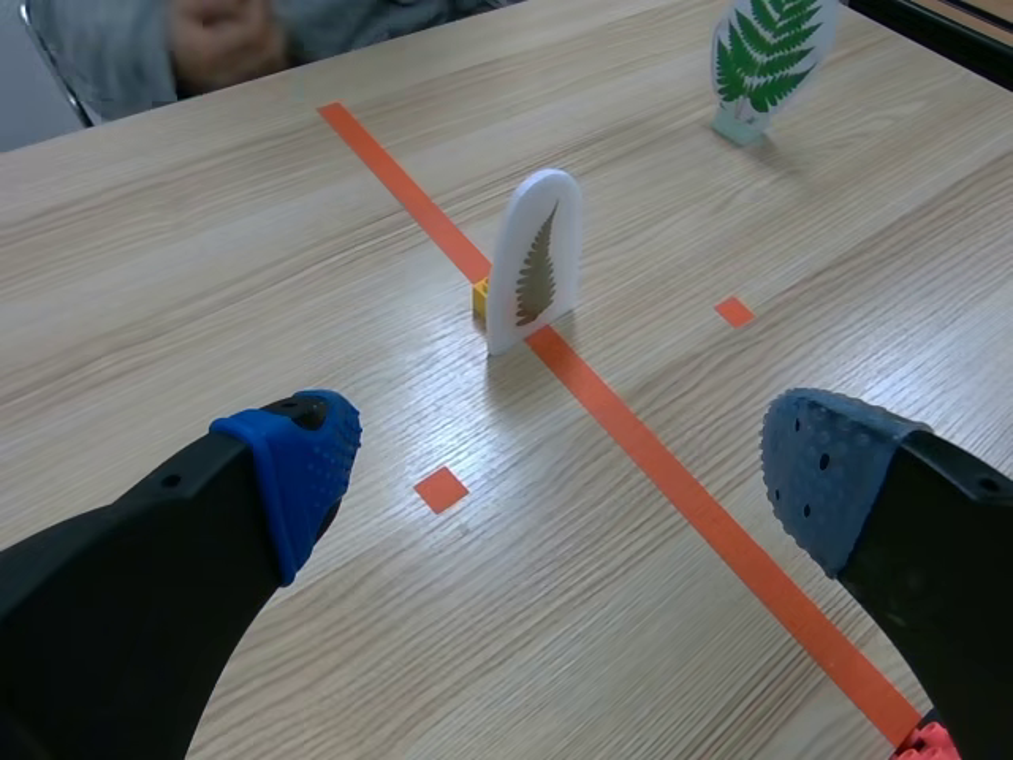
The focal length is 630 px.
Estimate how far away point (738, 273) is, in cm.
40.1
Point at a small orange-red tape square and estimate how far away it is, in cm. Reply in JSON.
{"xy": [440, 490], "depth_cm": 31.1}
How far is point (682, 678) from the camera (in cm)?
26.8
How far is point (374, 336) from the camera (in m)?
0.36
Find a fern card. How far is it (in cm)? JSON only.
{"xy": [771, 43], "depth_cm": 43.1}
